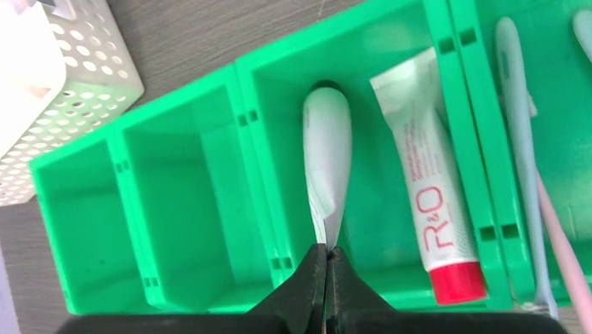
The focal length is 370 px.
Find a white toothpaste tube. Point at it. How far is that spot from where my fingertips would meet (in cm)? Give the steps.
Where the fingertips would meet: pixel (324, 253), depth: about 14.9 cm
White toothpaste tube: pixel (407, 89), depth: about 22.1 cm
Ahead = object depth - fingertip depth = 22.1 - 14.9 = 7.2 cm
Right of the fingertips: about 4.8 cm
Down from the fingertips: about -9.0 cm
Straight-line distance = sqrt(ahead^2 + right^2 + down^2) = sqrt(7.2^2 + 4.8^2 + (-9.0)^2) = 12.5 cm
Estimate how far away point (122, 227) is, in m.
0.370
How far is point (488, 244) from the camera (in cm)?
17.4
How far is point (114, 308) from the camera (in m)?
0.343
